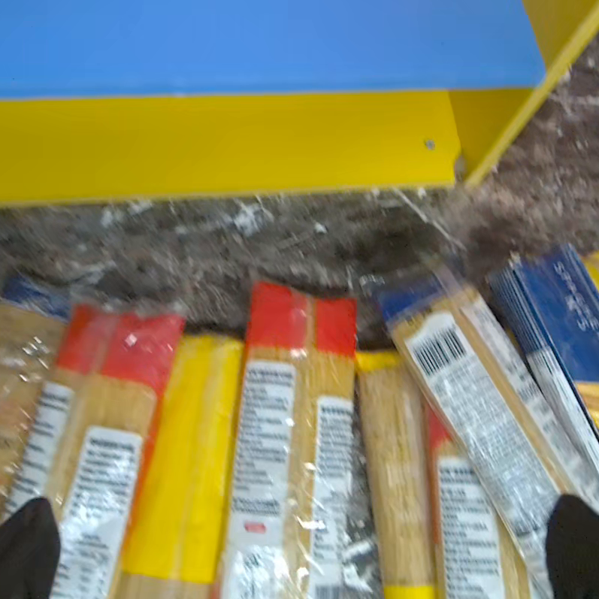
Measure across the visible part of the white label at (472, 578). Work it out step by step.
Actual size ≈ 3.5 cm
Edges: (444, 581), (503, 576)
Size in the image = √((503 − 444)² + (581 − 576)²) = 59 px
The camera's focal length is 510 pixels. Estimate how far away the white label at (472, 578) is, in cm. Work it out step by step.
Distance from the camera = focal length × actual size ÷ size in the image = 510 × 3.5 ÷ 59 = 30.3 cm
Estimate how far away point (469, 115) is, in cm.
45.2
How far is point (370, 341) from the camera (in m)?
0.41
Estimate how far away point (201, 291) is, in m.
0.41
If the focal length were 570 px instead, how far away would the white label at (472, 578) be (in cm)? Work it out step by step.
Distance from the camera = focal length × actual size ÷ size in the image = 570 × 3.5 ÷ 59 = 33.8 cm
